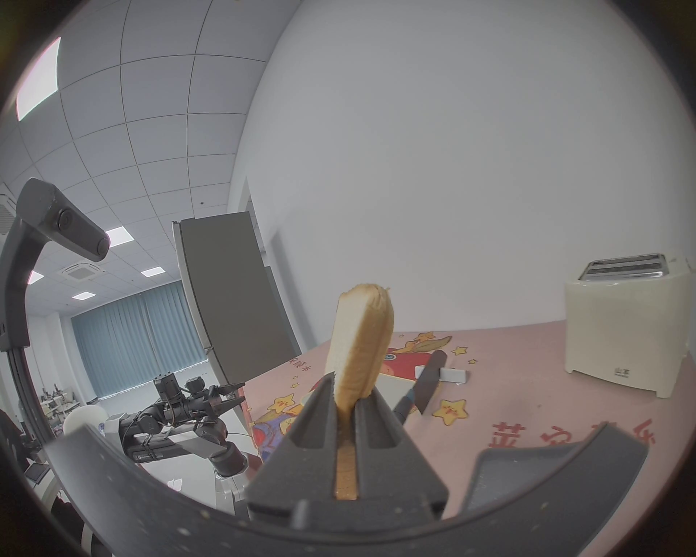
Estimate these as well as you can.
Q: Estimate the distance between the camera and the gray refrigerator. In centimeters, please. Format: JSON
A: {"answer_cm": 101.1}
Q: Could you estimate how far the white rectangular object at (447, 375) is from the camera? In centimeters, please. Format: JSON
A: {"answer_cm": 32.7}
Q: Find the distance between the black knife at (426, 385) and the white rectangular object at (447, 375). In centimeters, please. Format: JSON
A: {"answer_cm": 6.7}
